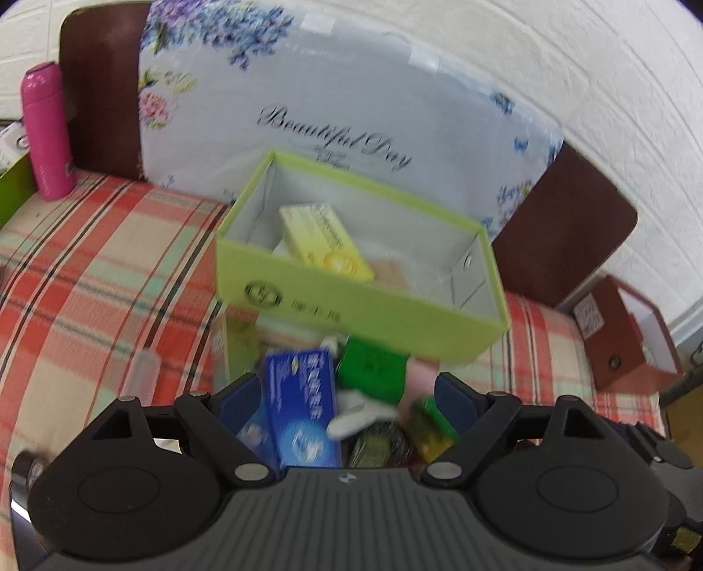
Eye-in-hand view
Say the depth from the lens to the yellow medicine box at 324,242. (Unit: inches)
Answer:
13.0 in
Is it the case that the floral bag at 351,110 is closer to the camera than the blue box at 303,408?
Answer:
No
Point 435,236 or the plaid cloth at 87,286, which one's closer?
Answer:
The plaid cloth at 87,286
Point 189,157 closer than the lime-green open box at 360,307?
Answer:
No
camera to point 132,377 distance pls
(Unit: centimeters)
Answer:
23.3 cm
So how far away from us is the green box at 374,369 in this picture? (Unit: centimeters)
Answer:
27.4 cm
